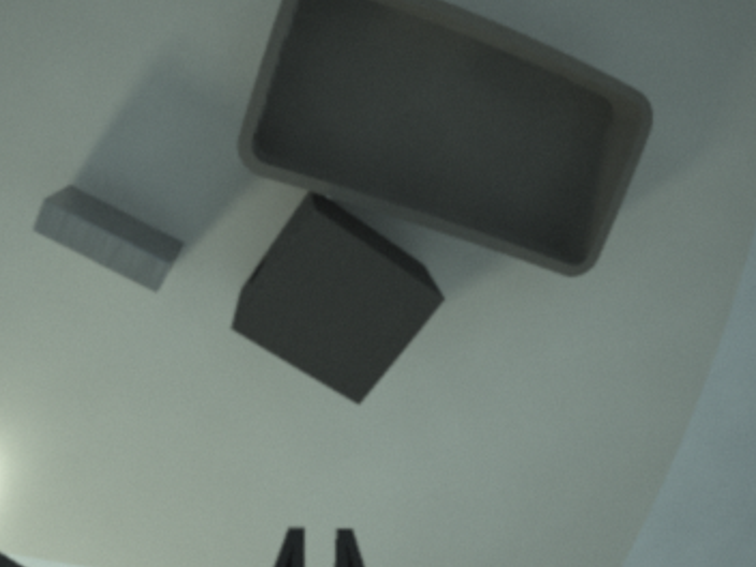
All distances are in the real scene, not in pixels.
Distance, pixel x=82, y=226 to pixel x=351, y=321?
approx. 5 inches
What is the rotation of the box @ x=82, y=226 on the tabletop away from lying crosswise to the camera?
approx. 32 degrees
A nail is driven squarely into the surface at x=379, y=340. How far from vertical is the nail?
approx. 0 degrees
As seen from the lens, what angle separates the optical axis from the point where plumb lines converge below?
approx. 21 degrees
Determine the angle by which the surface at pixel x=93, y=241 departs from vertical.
approx. 89 degrees
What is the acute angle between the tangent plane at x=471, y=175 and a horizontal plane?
approx. 0 degrees
